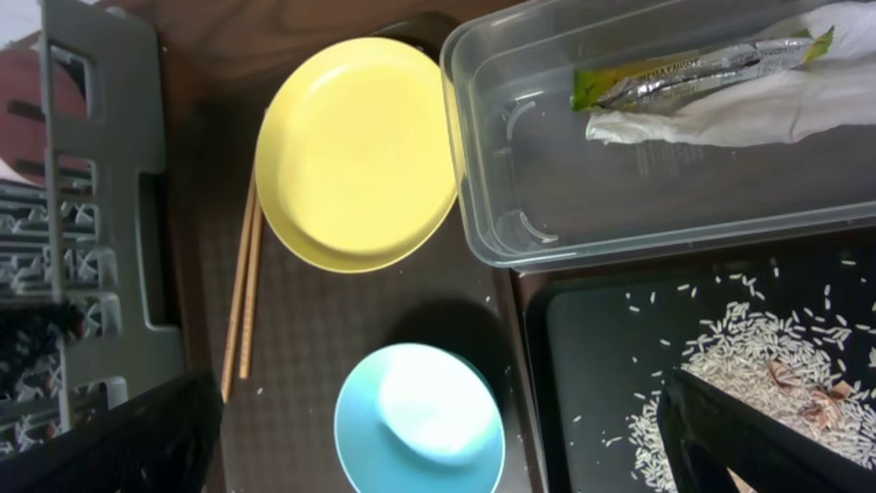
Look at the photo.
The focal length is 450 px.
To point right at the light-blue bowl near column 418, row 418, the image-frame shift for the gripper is down.
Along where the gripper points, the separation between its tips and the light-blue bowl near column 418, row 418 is 7.0 in.
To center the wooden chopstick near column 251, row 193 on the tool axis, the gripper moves 6.6 in left and 2.1 in down.
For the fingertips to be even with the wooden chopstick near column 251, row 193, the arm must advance 12.2 in.
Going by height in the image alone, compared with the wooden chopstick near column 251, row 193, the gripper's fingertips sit lower.
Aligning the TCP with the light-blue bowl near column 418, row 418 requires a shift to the left.
